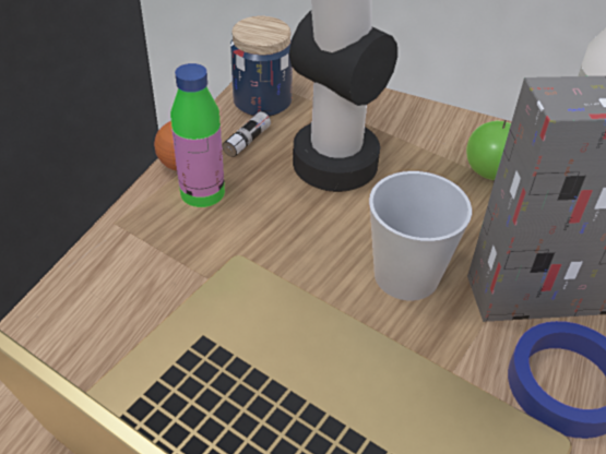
1. Checking: how far is the bottle at [197, 138] from my camera right now? [centimetres]
Roughly 68.3 cm.
2. Is the battery at [246, 134] or is the box at [575, 201] the farther one from the camera?
The more distant is the battery.
3. The surface at [557, 421] vs the surface at [361, 182], which is nearer the lens?
That would be the surface at [557, 421].
4. Please verify whether the lens is less than 34 cm from the surface at [224, 384]. True or false?
False.
5. Which object has the greater depth, the surface at [93, 49] or the surface at [513, 367]?
The surface at [93, 49] is farther.
6. How far apart, point to point, are the surface at [361, 182] and the battery at [246, 134]? [centimetres]
About 14.9 cm apart.
